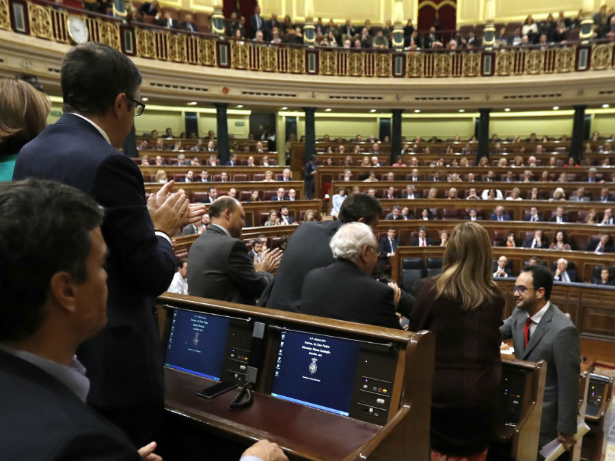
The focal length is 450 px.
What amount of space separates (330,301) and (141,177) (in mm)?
934

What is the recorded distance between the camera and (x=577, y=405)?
2377mm

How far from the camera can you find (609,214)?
728 centimetres

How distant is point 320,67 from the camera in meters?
11.6

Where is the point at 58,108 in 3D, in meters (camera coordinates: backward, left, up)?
(-10.40, 5.93, 2.91)

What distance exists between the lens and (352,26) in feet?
43.8

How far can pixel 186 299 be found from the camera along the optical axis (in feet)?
5.51

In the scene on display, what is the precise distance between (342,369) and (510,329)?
1969mm

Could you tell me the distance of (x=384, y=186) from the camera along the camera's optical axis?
9329 mm

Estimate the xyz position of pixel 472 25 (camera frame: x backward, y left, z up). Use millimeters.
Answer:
(-14645, -5134, 6418)

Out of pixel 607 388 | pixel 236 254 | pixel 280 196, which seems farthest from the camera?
pixel 280 196

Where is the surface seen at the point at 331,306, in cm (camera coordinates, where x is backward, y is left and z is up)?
(-171, -9, -29)

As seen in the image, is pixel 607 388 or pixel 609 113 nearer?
pixel 607 388

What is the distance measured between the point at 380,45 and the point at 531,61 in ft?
12.1

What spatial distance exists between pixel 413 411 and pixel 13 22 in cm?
845

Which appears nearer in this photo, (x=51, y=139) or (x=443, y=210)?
(x=51, y=139)

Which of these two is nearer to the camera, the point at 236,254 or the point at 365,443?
the point at 365,443

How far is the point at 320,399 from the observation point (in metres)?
1.35

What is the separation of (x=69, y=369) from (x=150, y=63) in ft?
31.9

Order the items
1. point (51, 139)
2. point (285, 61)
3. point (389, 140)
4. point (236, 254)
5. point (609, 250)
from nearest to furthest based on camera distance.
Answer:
point (51, 139) < point (236, 254) < point (609, 250) < point (285, 61) < point (389, 140)

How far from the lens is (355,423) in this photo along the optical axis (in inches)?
49.5

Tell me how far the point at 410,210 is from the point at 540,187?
2.49m

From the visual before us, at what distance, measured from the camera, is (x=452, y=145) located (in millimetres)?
13218
